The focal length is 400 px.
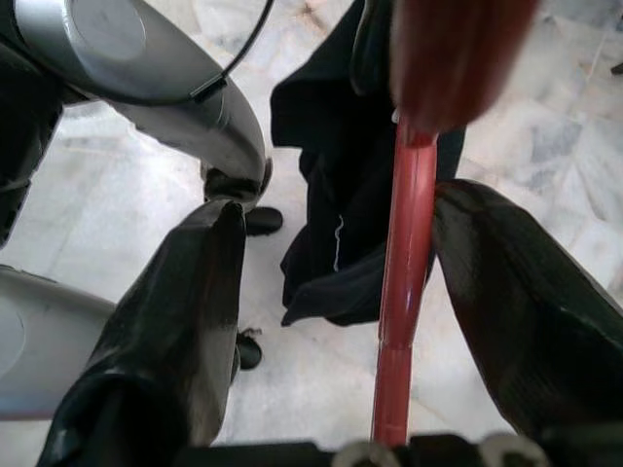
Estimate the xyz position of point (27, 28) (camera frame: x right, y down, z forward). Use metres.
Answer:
(-0.177, -0.126, 0.248)

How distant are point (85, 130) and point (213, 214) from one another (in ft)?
3.407

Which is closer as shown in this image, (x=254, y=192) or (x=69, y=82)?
(x=69, y=82)

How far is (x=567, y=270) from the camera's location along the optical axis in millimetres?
61

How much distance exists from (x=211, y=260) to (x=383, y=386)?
0.240 feet

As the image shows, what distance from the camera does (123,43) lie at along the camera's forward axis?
27.0 centimetres

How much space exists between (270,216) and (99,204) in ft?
1.284

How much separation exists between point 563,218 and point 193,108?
0.956 metres

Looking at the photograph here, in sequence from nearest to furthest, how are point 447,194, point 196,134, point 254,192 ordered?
point 447,194
point 196,134
point 254,192

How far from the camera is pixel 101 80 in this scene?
0.274 meters

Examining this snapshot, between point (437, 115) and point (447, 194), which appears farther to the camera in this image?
point (447, 194)

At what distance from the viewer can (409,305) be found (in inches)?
4.10

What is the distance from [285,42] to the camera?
1.059 meters

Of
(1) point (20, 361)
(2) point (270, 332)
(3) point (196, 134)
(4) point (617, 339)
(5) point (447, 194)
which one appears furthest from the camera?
(2) point (270, 332)

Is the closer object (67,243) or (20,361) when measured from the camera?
(20,361)

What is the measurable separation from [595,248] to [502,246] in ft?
3.594

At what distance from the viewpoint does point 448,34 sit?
6.9 centimetres

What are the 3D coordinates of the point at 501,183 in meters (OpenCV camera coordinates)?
(0.476, -0.113, 0.974)

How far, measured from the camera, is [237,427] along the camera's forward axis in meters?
0.767

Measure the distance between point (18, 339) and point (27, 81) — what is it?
0.166 m

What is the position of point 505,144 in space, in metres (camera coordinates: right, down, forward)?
(0.502, -0.216, 1.006)

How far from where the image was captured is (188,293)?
0.198 ft

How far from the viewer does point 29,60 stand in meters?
0.258
